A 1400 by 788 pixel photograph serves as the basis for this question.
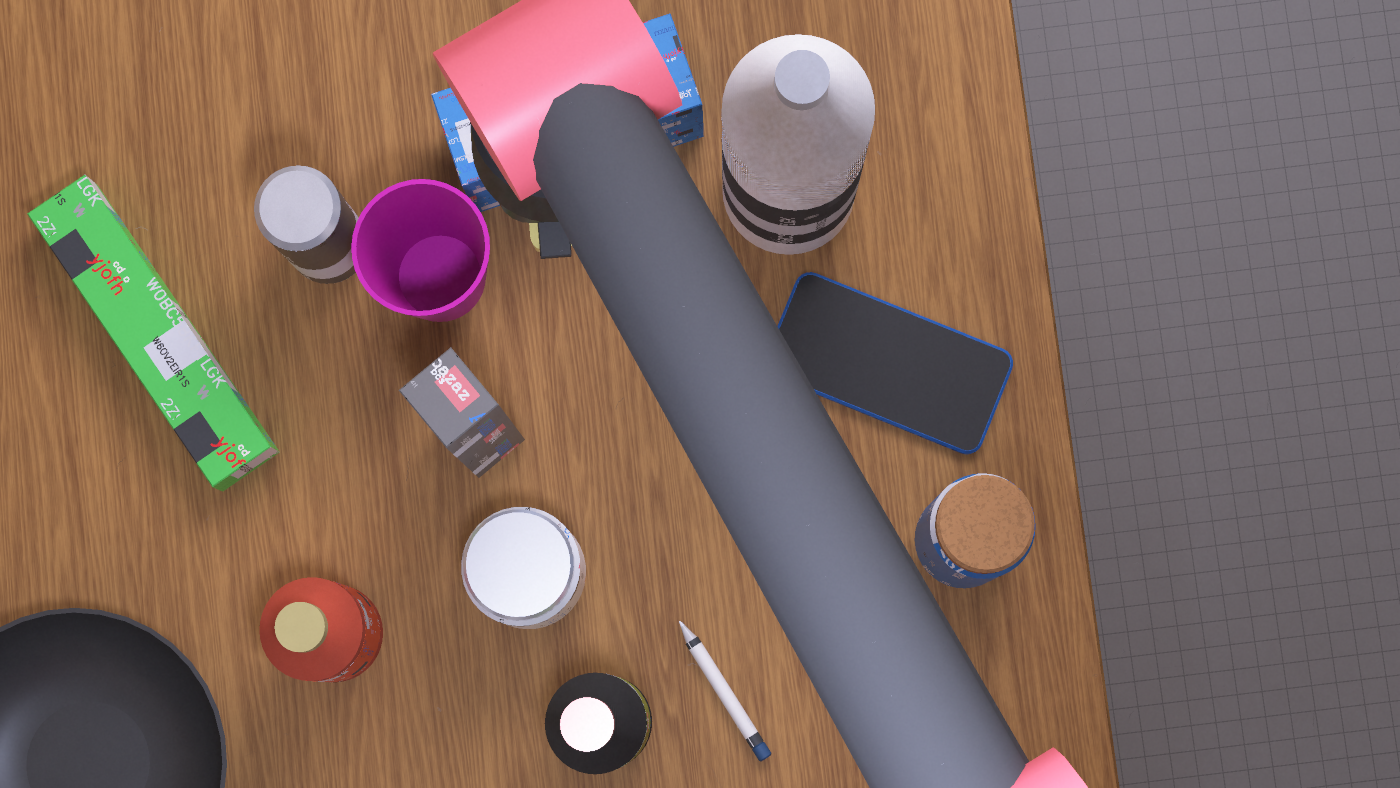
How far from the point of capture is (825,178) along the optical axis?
1.495m

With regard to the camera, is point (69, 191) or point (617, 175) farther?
point (69, 191)

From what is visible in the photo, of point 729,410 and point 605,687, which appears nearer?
point 729,410

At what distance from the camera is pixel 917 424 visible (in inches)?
67.11

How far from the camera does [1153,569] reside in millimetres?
2370

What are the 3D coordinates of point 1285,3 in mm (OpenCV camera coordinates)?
(543, -362, 2431)

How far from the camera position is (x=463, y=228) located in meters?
1.689

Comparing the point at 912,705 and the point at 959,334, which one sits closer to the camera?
the point at 912,705

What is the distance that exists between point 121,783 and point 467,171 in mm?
454

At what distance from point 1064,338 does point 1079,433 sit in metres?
0.088

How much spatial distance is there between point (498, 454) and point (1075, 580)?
0.382 meters

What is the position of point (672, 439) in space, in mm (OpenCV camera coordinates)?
(-18, 30, 1713)

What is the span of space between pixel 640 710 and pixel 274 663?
0.231 metres

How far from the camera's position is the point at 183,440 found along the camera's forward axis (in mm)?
1680

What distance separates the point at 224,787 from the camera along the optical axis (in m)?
1.640

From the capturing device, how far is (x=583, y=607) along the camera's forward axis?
170.1 centimetres

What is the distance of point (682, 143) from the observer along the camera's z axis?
1.735 meters
